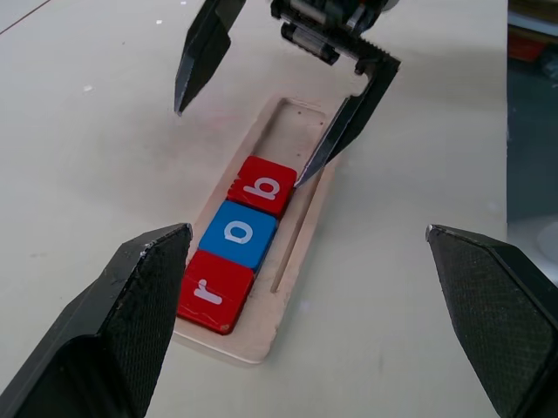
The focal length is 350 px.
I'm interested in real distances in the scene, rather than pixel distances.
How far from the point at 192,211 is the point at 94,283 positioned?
12.2 cm

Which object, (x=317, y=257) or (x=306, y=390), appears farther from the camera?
(x=317, y=257)

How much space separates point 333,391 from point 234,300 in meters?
0.057

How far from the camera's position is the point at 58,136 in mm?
208

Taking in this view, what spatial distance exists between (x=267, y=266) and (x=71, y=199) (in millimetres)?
113

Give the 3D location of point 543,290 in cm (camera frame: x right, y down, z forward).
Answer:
(5.0, 1.5, 6.4)

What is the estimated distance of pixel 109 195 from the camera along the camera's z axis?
189 millimetres

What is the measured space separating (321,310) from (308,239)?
35 millimetres

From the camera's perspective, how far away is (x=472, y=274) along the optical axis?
0.262 ft

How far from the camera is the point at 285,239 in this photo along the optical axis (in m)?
0.175

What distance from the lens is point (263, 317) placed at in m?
0.153

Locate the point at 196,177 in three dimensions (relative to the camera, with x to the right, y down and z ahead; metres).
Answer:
(-0.048, -0.019, 0.199)

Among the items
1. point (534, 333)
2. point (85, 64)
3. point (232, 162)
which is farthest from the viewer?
point (85, 64)

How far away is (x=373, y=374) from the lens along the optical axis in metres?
0.149

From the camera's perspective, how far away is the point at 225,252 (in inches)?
6.37

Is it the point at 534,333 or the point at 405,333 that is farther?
the point at 405,333

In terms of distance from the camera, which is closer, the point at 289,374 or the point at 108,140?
the point at 289,374

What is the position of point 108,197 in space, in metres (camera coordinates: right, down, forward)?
(-0.093, -0.007, 0.188)

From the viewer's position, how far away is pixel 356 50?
0.567ft

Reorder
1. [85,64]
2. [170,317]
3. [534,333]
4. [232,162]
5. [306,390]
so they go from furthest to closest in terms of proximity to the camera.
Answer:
[85,64] > [232,162] > [306,390] > [170,317] > [534,333]

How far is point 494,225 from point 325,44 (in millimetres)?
139

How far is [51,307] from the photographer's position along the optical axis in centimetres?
15.5

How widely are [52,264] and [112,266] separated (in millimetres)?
124
